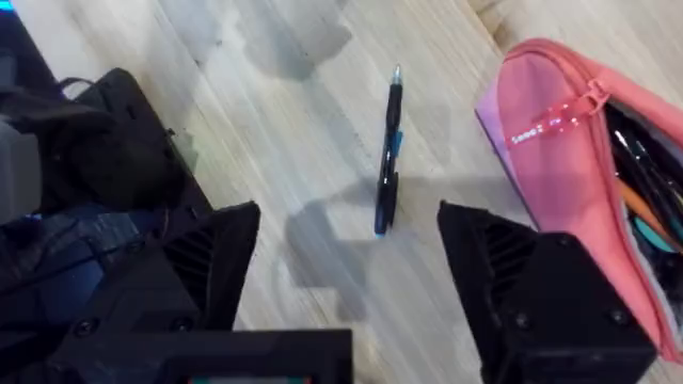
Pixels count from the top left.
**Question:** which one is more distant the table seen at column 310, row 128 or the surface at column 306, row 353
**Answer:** The table seen at column 310, row 128.

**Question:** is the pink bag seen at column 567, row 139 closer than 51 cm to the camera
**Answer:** Yep.

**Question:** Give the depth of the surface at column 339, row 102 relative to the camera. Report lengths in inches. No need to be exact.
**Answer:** 14 in, roughly.

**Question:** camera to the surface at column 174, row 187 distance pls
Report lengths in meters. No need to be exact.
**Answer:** I'd say 0.36 m.

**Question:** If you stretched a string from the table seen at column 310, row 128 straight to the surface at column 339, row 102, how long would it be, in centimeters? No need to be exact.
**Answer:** My estimate is 3 cm.

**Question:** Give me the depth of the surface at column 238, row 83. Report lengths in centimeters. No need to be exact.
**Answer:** 36 cm, roughly.

